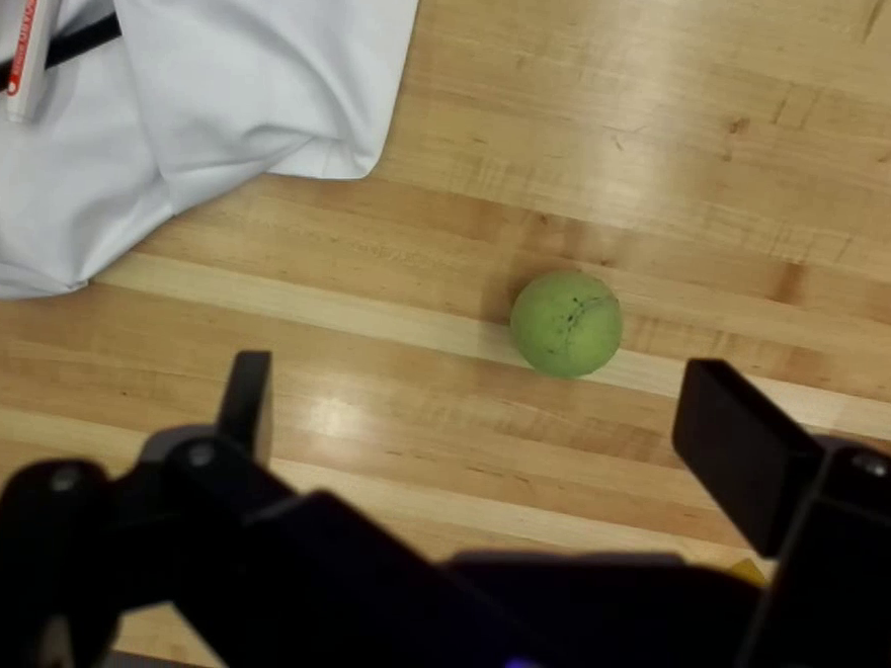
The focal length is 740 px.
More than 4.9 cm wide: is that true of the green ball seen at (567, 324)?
yes
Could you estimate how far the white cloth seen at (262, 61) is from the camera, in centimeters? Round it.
41
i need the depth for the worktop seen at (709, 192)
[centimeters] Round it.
46
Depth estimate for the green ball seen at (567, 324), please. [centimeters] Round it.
43
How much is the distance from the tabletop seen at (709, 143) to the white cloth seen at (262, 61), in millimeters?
269
